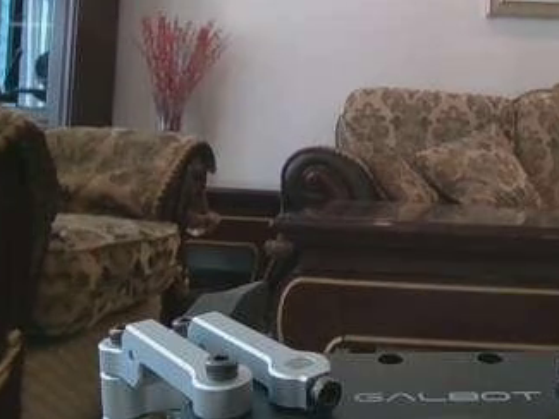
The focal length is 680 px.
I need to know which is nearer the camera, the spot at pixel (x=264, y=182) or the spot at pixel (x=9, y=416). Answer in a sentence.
Depth-wise, of the spot at pixel (x=264, y=182) and the spot at pixel (x=9, y=416), the nearer is the spot at pixel (x=9, y=416).
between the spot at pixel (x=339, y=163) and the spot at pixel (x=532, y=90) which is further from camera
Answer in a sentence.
Between the spot at pixel (x=532, y=90) and the spot at pixel (x=339, y=163), the one that lies farther from the camera is the spot at pixel (x=532, y=90).
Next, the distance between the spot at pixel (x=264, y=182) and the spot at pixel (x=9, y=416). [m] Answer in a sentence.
Between the spot at pixel (x=264, y=182) and the spot at pixel (x=9, y=416), the distance is 2.07 meters.
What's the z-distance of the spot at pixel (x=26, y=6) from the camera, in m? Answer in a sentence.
The depth of the spot at pixel (x=26, y=6) is 2.95 meters.
